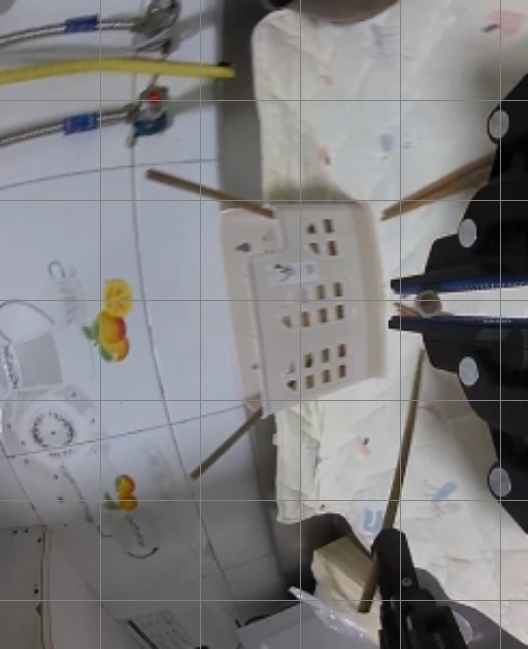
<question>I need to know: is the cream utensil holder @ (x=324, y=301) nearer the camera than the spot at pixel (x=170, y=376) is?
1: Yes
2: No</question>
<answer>1</answer>
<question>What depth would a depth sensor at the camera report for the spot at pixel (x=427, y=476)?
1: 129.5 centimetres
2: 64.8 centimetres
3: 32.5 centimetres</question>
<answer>3</answer>
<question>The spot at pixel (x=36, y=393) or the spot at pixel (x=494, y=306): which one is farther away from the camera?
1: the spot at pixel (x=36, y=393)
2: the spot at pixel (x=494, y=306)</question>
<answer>1</answer>
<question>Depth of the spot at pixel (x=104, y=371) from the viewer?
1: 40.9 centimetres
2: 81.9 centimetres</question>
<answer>1</answer>
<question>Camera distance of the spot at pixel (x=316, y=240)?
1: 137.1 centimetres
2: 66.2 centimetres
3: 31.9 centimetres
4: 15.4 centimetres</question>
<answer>3</answer>
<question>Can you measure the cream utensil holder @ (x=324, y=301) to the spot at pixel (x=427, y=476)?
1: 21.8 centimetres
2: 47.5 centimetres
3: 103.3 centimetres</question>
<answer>1</answer>
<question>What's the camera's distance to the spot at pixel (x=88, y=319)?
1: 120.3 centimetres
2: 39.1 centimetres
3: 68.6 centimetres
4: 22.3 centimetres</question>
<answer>2</answer>
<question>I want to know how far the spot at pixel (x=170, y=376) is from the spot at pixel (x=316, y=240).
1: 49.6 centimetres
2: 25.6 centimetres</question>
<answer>2</answer>
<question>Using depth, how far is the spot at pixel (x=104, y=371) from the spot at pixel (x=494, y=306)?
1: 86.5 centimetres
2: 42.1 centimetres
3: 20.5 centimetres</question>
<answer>2</answer>
